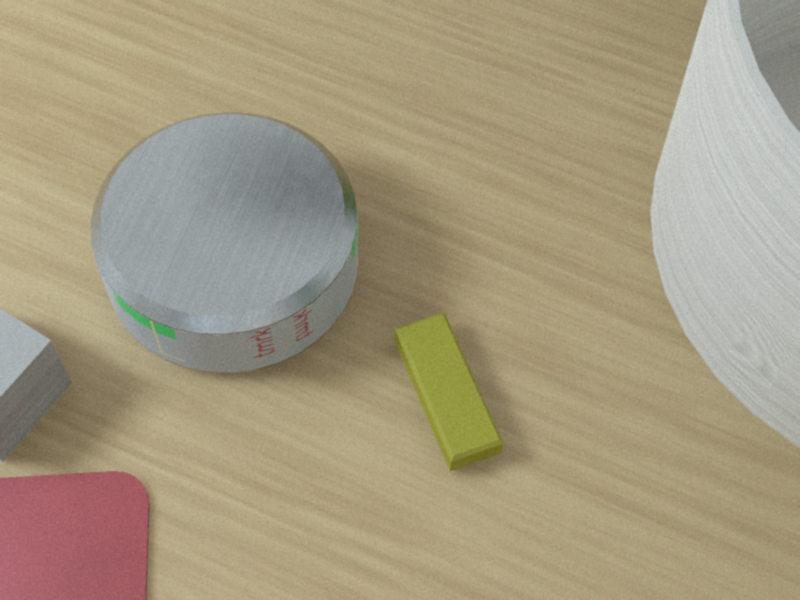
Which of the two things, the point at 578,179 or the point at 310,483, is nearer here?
the point at 310,483

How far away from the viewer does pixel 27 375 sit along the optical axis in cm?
36.2

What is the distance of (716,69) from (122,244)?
0.185 meters

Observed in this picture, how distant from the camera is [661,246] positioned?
409 millimetres

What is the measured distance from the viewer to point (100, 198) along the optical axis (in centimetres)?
38.5

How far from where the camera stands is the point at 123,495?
0.369m

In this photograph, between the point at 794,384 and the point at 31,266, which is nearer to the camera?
the point at 794,384

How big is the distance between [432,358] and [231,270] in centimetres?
7.0

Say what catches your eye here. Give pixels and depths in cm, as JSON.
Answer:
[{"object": "can", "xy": [227, 241], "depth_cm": 37.6}]

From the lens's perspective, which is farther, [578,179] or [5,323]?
[578,179]

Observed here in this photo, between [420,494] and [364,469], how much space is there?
19 millimetres

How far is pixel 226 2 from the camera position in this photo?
47.3 cm

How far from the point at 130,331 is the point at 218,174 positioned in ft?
0.192

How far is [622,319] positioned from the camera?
405 millimetres

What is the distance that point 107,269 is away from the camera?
37.3 cm

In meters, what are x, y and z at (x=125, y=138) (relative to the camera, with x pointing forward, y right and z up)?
(0.439, -0.100, 0.059)

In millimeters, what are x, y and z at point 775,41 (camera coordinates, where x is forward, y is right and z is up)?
(454, 142, 98)

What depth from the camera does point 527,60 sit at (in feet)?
1.513
